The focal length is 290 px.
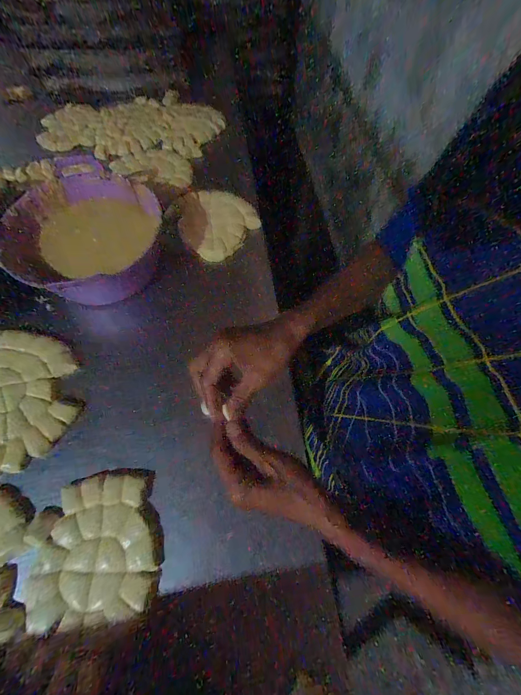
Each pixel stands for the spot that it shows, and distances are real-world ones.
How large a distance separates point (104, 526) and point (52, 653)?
131 mm

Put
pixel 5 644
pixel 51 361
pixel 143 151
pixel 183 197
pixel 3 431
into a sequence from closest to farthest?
pixel 5 644 < pixel 3 431 < pixel 51 361 < pixel 183 197 < pixel 143 151

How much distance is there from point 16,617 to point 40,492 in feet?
0.479

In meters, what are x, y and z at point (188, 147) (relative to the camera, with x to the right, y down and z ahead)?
(-0.199, -0.554, 0.802)

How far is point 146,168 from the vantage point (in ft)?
2.391

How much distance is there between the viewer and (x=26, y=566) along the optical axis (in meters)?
0.396

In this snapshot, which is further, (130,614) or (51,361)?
(51,361)

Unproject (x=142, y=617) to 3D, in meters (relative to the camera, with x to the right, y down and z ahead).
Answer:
(-0.150, 0.342, 0.366)

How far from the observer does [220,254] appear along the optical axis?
0.652 meters

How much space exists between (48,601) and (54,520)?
9.3 cm

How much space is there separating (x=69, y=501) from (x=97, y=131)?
896mm

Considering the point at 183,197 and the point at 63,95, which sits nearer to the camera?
the point at 183,197

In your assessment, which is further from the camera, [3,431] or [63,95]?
[63,95]

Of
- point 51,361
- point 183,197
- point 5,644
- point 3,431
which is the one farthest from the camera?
point 183,197

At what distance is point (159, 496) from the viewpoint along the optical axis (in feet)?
1.461

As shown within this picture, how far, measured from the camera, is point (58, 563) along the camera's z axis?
395mm

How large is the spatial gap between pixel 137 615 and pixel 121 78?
1.228 meters

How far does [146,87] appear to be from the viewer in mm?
867

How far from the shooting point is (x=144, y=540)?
0.406 m

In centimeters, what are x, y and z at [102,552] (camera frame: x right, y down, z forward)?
(-22.1, 28.8, 40.5)

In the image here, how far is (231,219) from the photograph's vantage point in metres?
0.671

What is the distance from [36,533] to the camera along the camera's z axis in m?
0.406

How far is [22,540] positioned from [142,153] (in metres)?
0.848
